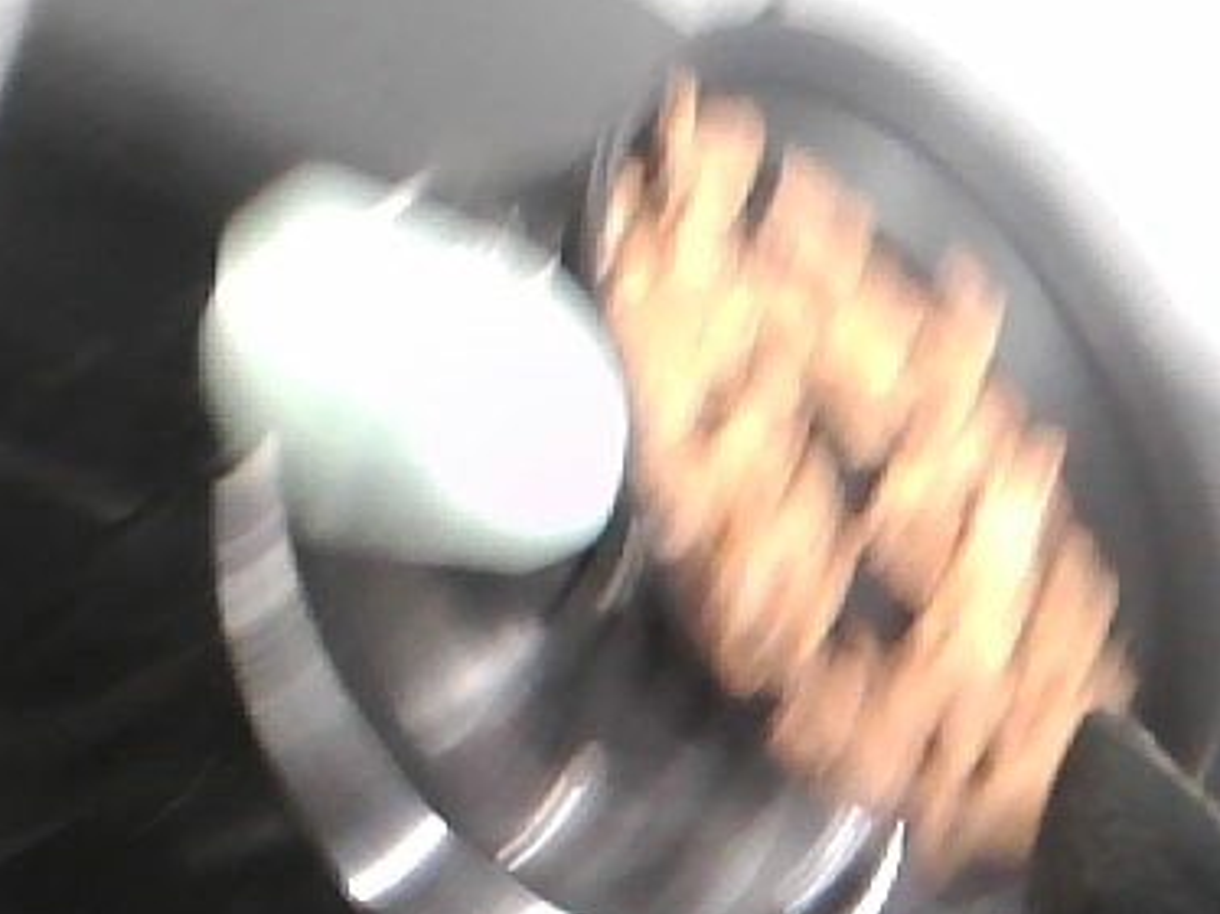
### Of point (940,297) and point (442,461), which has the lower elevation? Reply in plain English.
Point (940,297) is lower.

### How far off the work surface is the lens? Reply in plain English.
It's 23.9 centimetres up.

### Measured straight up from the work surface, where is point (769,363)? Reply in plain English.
Its height is 7.0 centimetres.

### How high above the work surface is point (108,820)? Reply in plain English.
It's 0.0 centimetres up.

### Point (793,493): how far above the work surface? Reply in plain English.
Its height is 6.9 centimetres.

